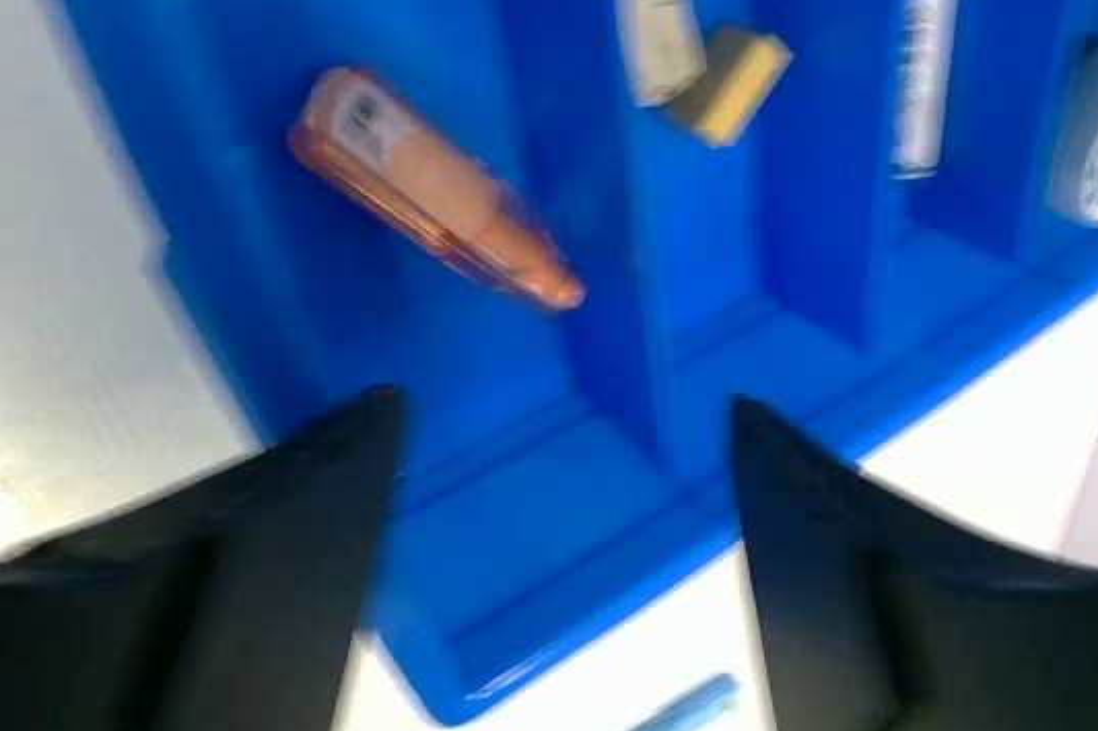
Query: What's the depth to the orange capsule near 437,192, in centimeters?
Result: about 18.9 centimeters
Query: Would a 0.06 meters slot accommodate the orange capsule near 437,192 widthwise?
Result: yes
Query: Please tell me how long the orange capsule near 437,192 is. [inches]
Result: about 3.5 inches
